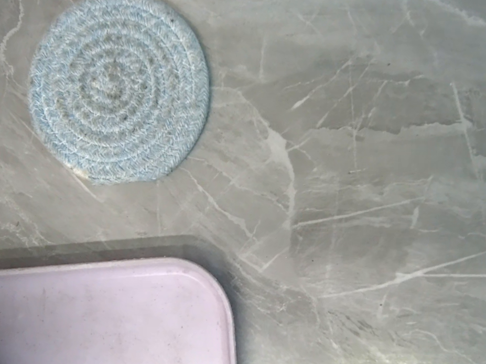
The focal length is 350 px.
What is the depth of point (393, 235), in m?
0.190
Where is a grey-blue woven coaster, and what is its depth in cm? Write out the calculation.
Position in the image: (118, 74)
Edges: (30, 87), (209, 87)
Span in pixels = 209 - 30 = 179 px
Real span ~ 10.6 cm
Distance from the camera = focal length * real span / span in pixels = 350 * 10.6 / 179 = 20.7 cm
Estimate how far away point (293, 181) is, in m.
0.196
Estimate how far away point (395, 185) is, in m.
0.191
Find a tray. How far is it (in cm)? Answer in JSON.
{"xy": [100, 338], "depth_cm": 19.9}
